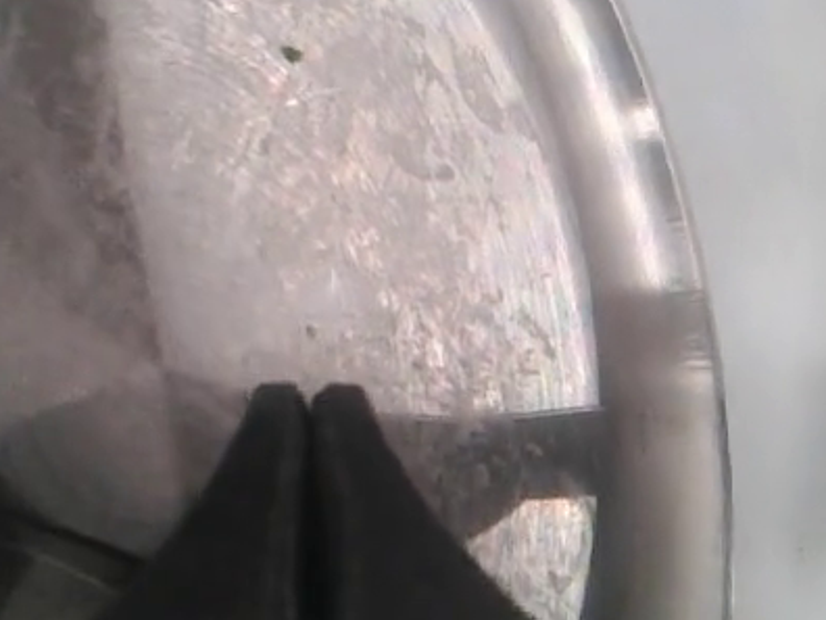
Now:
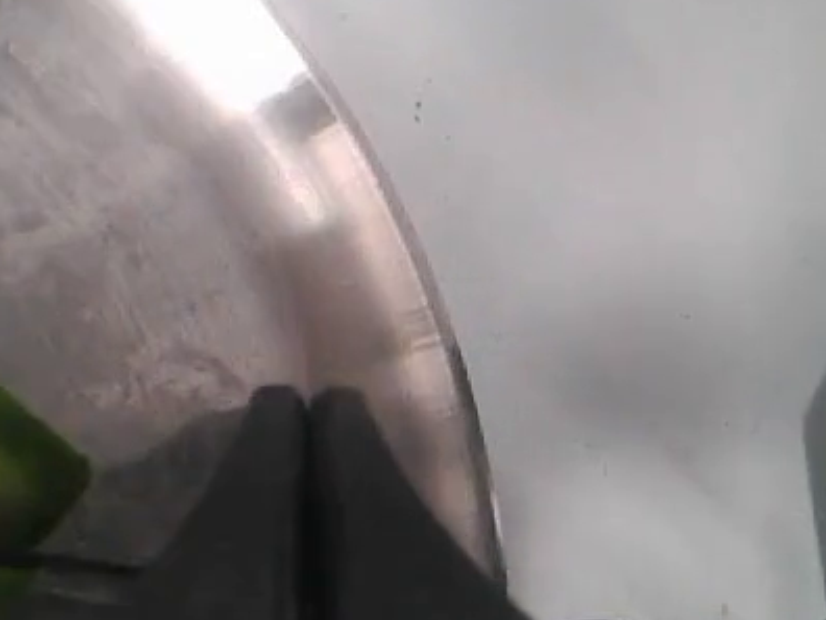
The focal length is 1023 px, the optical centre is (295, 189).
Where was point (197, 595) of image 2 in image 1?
on the gripper
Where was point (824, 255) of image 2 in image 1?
out of view
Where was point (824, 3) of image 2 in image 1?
out of view
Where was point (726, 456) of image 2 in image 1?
out of view
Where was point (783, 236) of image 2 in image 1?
out of view
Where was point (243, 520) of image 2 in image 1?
on the gripper
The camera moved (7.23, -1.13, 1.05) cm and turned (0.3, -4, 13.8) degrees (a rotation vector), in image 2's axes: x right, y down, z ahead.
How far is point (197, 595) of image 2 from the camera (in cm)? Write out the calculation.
In image 1: it moves with the camera, so can't triangulate
Estimated depth ~ 7.5 cm
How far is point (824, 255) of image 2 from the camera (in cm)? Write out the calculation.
In image 1: out of view, so can't triangulate
Estimated depth ~ 30.5 cm
